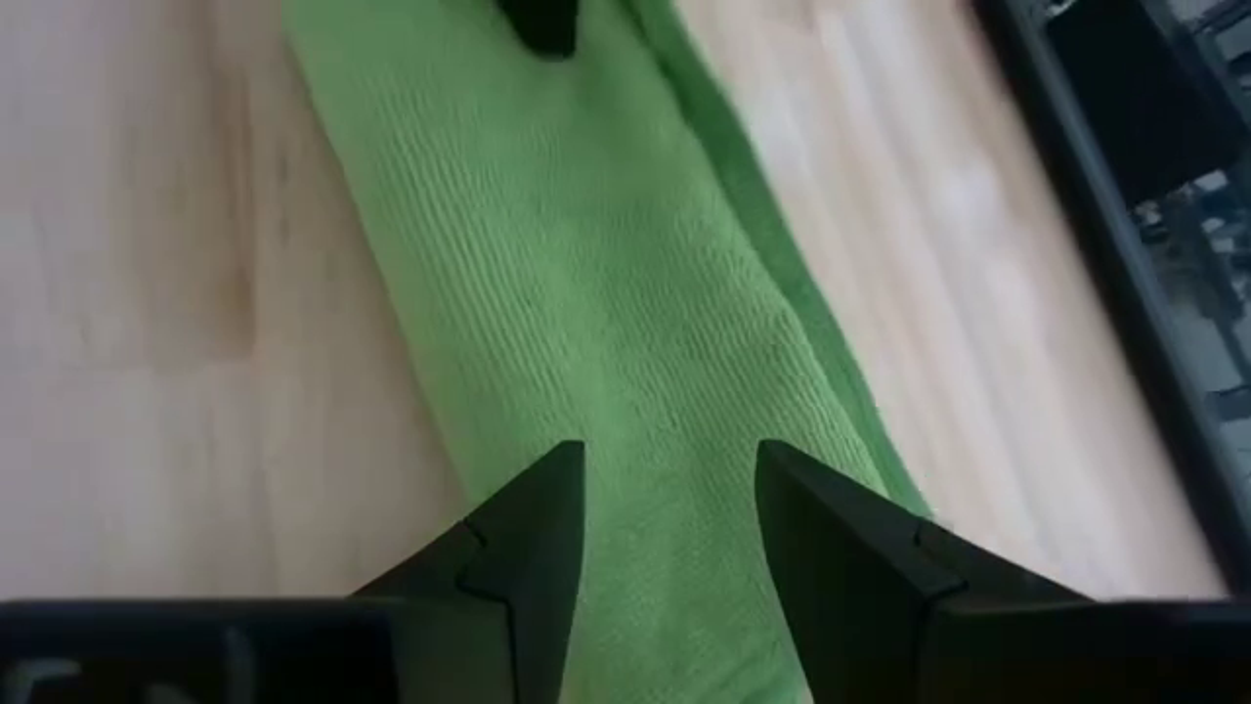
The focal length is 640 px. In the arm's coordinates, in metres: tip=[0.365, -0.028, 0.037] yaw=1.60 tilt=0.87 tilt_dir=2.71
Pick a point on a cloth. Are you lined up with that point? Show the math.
Cloth: at (665, 517)
Spot straight below the gripper: (605, 492)
Gap right in the image ≈ 0.014 m
Gap up in the image ≈ -0.004 m
Image right, in the arm's axes = (cos(yaw), sin(yaw)) = (cos(1.60), sin(1.60)) = (-0.029, 1.000)
Image up, in the arm's axes = (-sin(yaw), cos(yaw)) = (-1.000, -0.029)
Move = gap right * image right + gap up * image up = 0.014 * (-0.029, 1.000) + (-0.004) * (-1.000, -0.029) = (0.004, 0.014) m
Goal = tip + move = (0.365, -0.028) + (0.004, 0.014) = (0.369, -0.014) m
Length of the move = sqrt(0.004^2 + 0.014^2) = 0.015 m
Lined up (within 0.02 m)? 0.015 < 0.02, so yes
